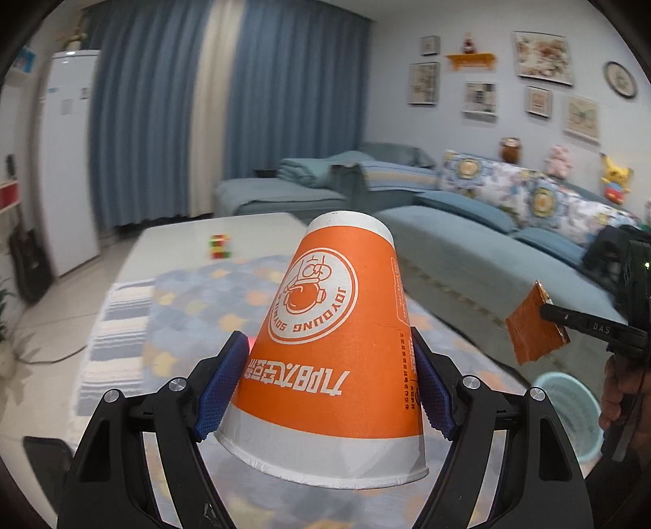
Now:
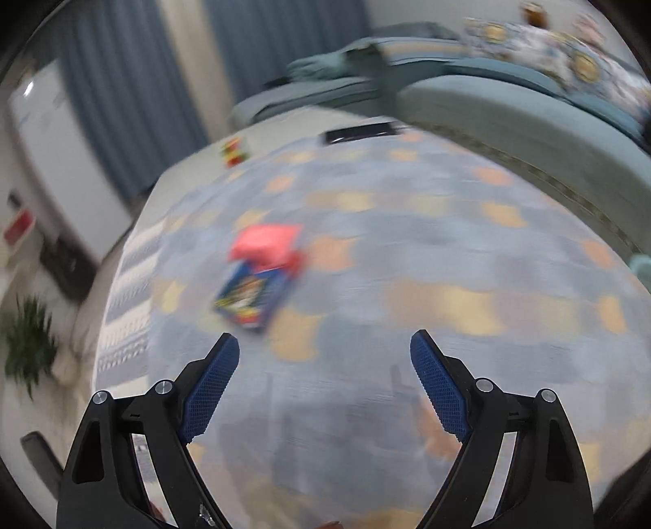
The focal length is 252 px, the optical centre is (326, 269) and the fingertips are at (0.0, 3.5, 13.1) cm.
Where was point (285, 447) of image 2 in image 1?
[260, 478]
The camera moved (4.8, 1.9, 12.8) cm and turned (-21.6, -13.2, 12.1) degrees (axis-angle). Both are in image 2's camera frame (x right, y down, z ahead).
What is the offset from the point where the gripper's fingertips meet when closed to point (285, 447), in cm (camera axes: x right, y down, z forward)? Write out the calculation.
Same point in image 1: (260, 478)
Lens distortion: too large to triangulate
Estimated depth ≈ 14.1 cm
Right of the camera ≈ -2.8 cm
Down from the camera ≈ 12.4 cm
Offset = (right, down, depth) - fingertips = (-2.8, 12.4, 14.1) - (0.0, 3.5, 13.1) = (-2.8, 8.9, 1.0) cm
Between the fingers? no
